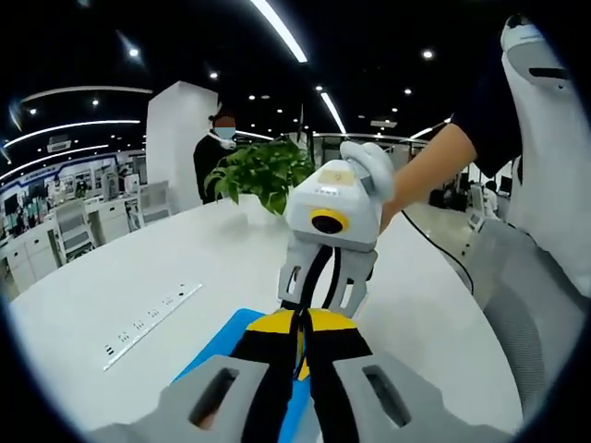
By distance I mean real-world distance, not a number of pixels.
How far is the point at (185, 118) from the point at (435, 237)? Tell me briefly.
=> Roughly 4564 mm in a straight line.
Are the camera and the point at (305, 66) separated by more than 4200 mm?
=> no
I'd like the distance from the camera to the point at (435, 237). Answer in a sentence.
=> The point at (435, 237) sits about 2746 mm away.
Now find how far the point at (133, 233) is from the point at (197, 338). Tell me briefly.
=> 714 mm or so.
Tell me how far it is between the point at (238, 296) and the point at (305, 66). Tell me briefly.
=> ~3670 mm
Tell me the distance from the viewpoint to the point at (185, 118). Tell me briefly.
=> 2397 mm from the camera.
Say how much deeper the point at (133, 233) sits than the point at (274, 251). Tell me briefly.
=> Roughly 103 mm.
